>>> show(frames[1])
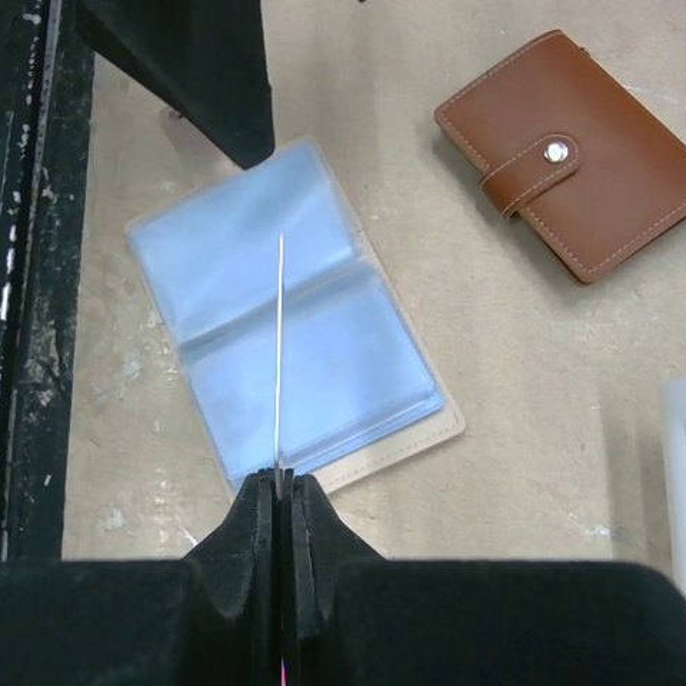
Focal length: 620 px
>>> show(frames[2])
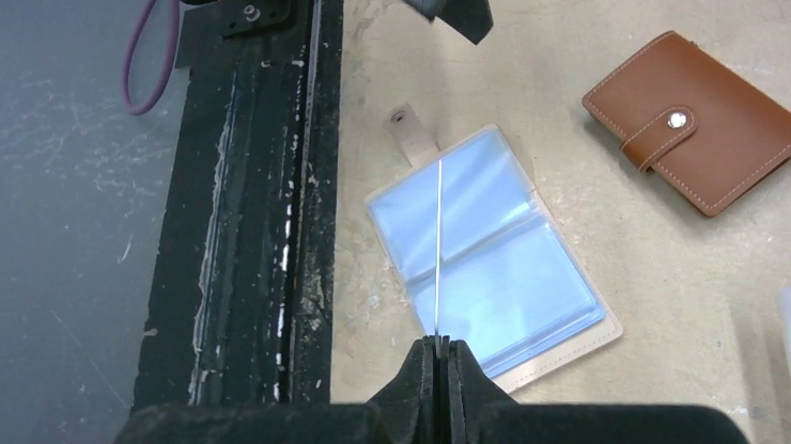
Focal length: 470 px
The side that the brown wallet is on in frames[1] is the right.
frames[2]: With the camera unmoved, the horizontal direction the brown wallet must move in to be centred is left.
